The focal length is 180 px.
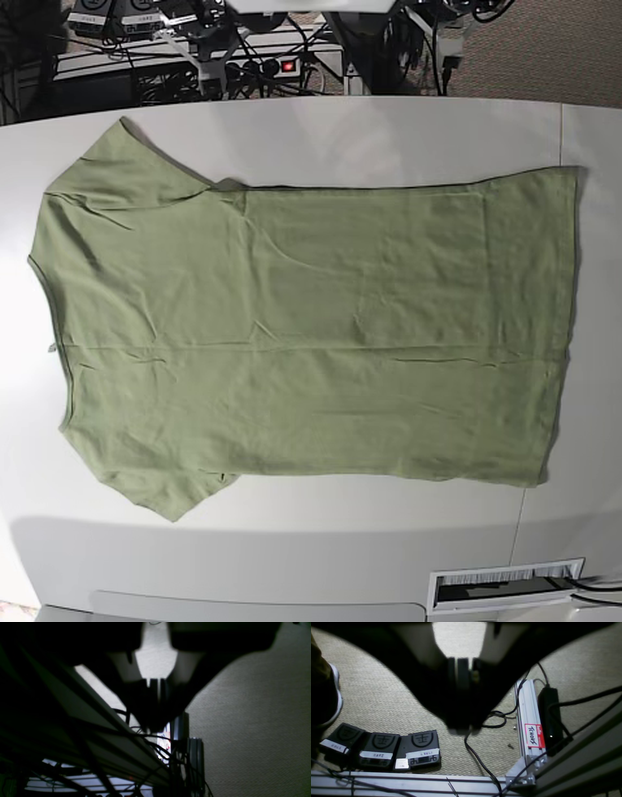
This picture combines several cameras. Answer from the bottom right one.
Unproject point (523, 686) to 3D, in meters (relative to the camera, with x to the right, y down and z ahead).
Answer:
(0.206, -0.081, 0.667)

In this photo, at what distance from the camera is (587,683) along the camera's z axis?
743 mm

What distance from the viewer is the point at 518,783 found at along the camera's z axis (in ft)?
1.58

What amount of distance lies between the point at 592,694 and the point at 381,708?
78.5 centimetres

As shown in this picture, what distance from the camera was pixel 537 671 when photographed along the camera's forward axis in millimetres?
772

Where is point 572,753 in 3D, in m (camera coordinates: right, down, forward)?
(0.165, 0.069, 0.302)

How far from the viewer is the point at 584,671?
77.4cm

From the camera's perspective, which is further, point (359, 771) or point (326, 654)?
point (326, 654)

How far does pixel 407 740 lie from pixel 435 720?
116mm

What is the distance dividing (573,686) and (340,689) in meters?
0.90

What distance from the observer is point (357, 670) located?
752 millimetres

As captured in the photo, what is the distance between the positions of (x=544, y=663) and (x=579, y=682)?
0.15m

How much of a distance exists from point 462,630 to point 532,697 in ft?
1.62

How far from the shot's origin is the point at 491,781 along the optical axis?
0.52m

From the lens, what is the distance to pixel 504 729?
63.5cm

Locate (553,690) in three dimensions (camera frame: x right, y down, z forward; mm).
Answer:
(290, -64, 631)

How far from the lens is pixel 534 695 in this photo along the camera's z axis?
649mm

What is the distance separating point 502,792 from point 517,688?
35.4cm

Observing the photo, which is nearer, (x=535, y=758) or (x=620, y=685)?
(x=535, y=758)

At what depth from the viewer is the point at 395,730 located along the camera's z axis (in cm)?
62.2

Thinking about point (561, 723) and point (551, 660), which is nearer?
point (561, 723)
